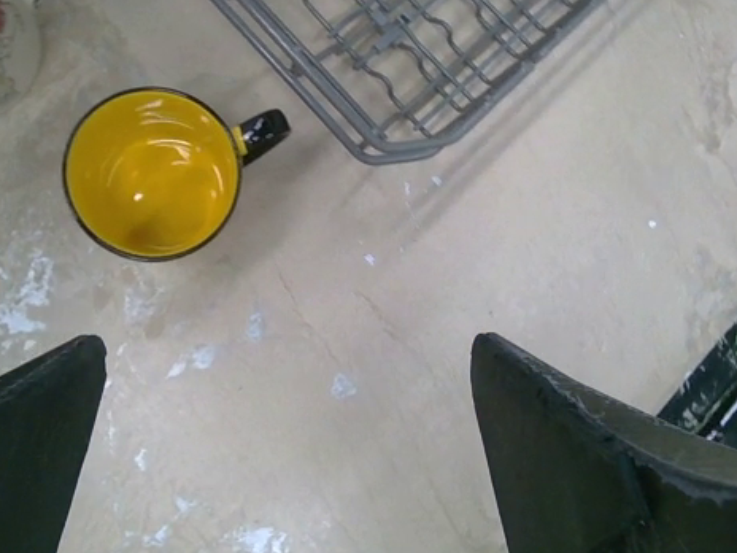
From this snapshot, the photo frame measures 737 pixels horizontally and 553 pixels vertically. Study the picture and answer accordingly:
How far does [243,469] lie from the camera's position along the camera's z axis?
15.45 inches

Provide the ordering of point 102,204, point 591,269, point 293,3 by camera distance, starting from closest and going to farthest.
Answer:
point 102,204 → point 293,3 → point 591,269

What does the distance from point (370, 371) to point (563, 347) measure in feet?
0.453

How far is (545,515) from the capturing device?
10.7 centimetres

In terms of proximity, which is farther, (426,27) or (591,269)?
(591,269)

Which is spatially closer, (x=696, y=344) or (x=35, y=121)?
(x=35, y=121)

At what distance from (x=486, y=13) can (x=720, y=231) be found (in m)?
0.236

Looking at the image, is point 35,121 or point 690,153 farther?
point 690,153

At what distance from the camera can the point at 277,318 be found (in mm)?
398

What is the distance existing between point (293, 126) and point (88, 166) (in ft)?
0.453

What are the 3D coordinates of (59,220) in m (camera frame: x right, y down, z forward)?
(-0.192, -0.035, 0.368)

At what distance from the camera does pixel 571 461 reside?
0.096 m

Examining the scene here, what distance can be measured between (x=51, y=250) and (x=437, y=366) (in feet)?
0.850

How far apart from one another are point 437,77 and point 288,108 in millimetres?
103

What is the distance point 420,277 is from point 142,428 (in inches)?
7.99

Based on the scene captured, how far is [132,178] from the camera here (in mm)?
371

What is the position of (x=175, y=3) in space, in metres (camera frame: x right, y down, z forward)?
(-0.126, -0.177, 0.384)

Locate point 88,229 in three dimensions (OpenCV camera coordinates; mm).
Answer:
(-138, -23, 292)

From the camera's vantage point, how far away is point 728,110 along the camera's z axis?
477 millimetres

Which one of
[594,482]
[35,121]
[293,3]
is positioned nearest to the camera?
[594,482]

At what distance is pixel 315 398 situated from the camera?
15.88 inches

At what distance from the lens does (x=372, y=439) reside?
1.351ft

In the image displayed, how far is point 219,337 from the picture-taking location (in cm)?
38.9
